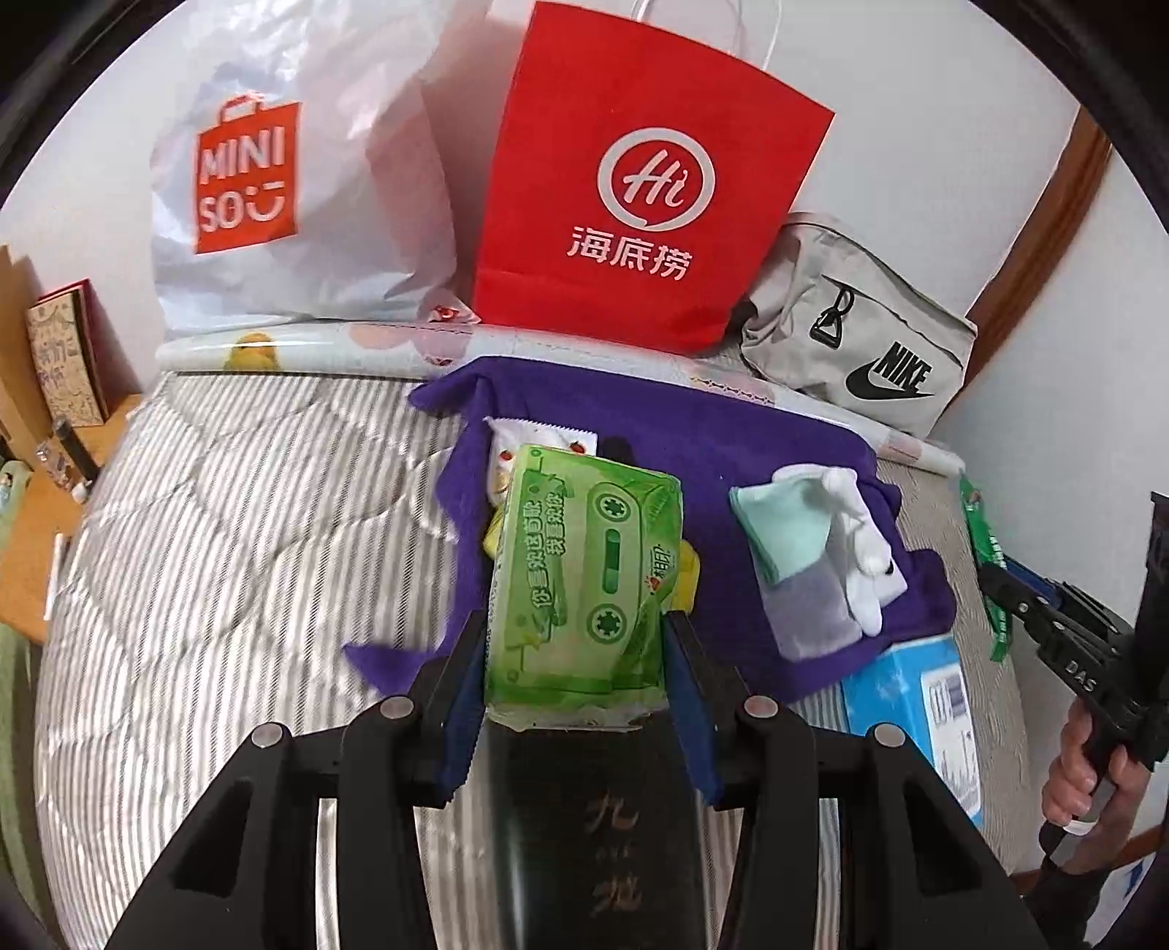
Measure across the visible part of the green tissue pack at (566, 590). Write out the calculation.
Real size ≈ 4.6 cm
Endpoints: (491, 584), (670, 600)
Apparent size = √((670 - 491)² + (600 - 584)²) = 180 px
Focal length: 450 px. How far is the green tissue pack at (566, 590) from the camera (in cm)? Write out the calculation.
Distance = focal length · real size / apparent size = 450 · 4.6 / 180 = 11.5 cm
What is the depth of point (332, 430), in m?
0.258
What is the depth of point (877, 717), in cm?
21.2
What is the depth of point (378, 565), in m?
0.222
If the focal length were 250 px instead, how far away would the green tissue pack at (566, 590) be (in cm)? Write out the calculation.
Distance = focal length · real size / apparent size = 250 · 4.6 / 180 = 6.4 cm
